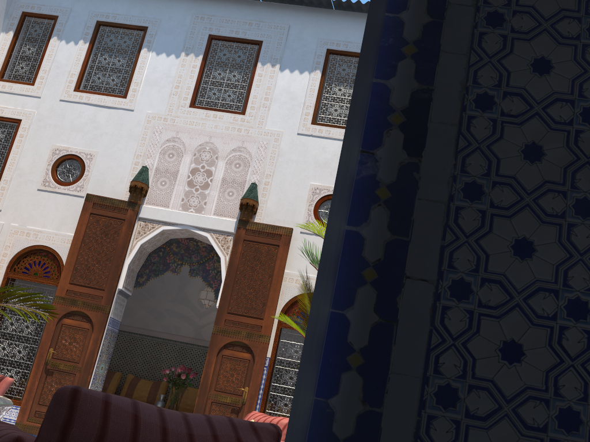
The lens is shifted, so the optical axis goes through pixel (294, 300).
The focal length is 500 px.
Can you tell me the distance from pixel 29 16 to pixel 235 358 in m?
4.94

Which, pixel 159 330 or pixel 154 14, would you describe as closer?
pixel 154 14

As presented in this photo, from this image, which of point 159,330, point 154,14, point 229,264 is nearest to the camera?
point 229,264

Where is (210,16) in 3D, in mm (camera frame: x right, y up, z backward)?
(-986, 3317, -5895)

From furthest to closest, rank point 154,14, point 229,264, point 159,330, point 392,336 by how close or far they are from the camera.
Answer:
point 159,330 > point 154,14 > point 229,264 > point 392,336

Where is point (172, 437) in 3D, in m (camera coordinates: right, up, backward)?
(-0.25, -0.28, -1.03)

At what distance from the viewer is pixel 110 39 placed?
280 inches

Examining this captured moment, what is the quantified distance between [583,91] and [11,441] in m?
1.19

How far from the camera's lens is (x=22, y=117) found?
18.8ft

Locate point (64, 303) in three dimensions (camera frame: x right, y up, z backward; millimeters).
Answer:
(-2315, -24, -5075)

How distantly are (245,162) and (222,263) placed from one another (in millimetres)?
1159

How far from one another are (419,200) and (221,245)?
5.03 meters

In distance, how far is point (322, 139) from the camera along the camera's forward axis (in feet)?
17.9

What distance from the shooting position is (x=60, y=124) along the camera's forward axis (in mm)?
5695

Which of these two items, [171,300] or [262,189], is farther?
[171,300]

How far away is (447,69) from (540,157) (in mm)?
76

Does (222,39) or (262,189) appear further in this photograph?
(222,39)

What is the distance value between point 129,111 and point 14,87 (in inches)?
56.8

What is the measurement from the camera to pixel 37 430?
4800 millimetres

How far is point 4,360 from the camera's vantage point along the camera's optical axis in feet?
24.5

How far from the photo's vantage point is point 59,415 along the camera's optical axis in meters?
0.93

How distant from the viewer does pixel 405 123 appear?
0.97 ft

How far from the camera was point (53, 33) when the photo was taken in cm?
598
